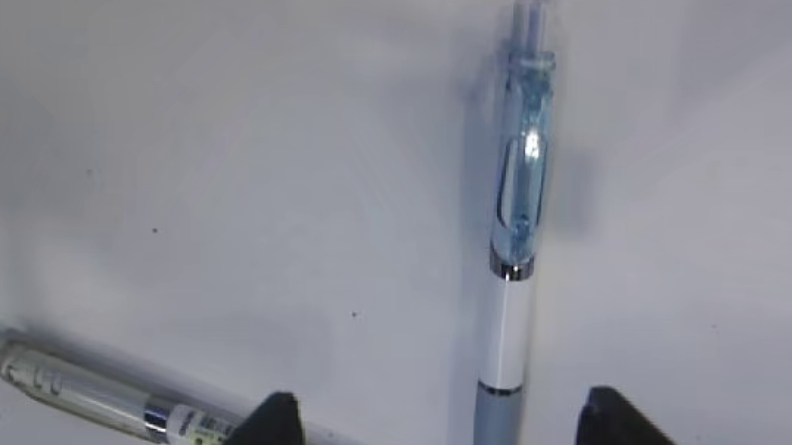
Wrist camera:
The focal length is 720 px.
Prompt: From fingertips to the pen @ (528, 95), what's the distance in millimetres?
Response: 81 mm

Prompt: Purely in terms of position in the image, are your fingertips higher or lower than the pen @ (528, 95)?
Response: lower

